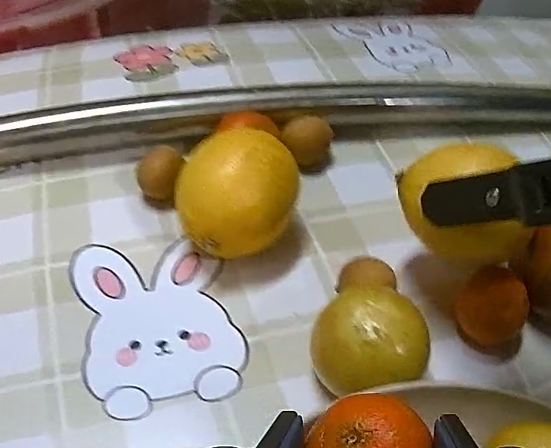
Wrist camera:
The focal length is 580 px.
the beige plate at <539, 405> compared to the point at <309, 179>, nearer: the beige plate at <539, 405>
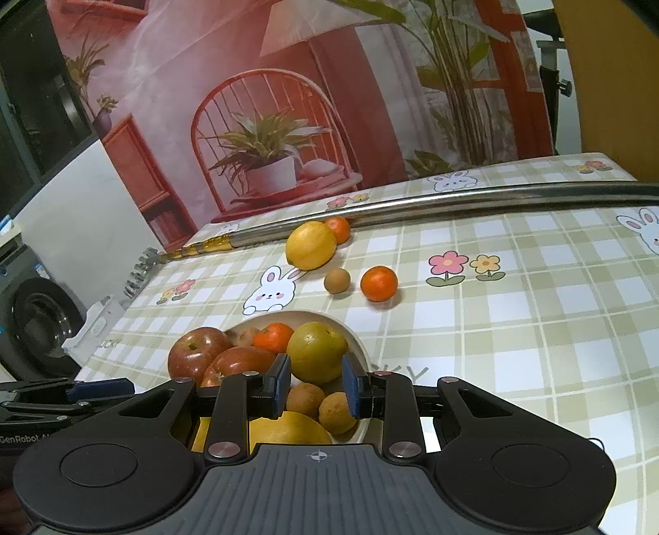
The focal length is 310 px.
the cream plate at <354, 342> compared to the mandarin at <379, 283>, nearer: the cream plate
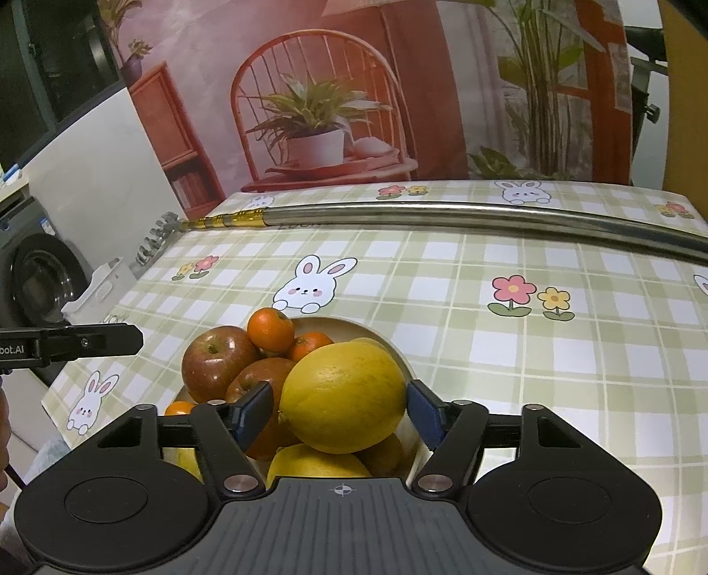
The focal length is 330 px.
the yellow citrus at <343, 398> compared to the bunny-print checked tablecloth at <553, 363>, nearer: the yellow citrus
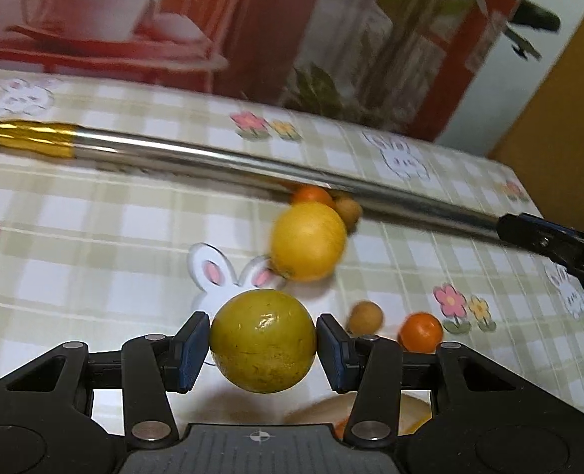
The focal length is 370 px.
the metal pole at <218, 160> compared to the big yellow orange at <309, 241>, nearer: the big yellow orange
